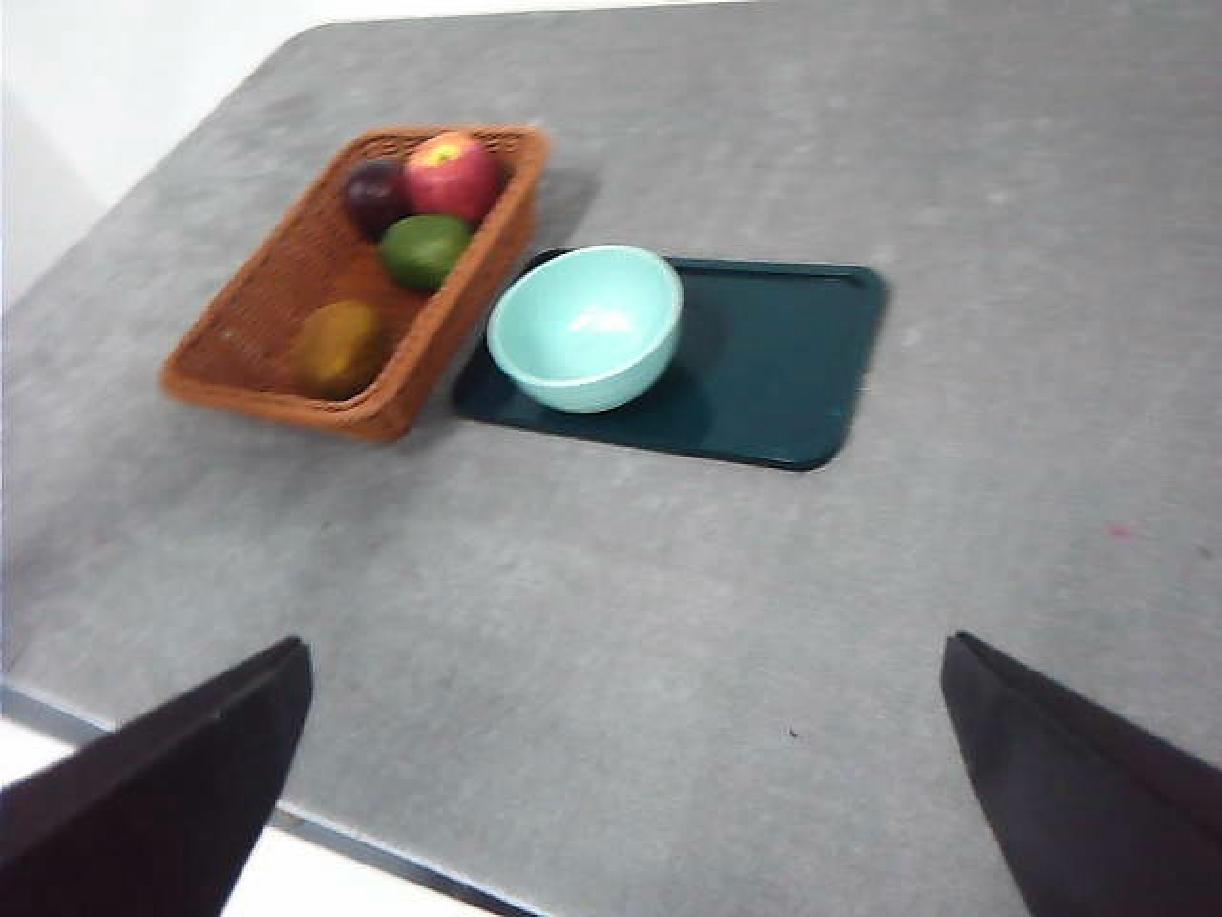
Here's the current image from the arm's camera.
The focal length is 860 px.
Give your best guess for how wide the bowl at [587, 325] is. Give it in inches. 4.9 in.
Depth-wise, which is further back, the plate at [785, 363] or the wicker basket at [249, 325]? The wicker basket.
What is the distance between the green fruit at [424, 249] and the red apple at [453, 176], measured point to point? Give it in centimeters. 6.2 cm.
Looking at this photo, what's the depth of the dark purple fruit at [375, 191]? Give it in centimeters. 66.0 cm.
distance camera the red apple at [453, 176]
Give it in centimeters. 63.3 cm.
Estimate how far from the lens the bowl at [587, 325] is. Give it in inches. 22.9 in.
